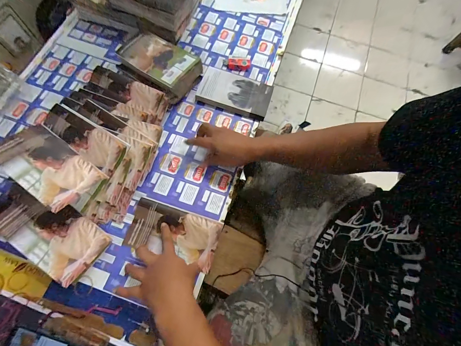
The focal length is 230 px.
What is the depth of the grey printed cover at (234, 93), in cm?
57.1
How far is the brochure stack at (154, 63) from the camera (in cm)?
55.5
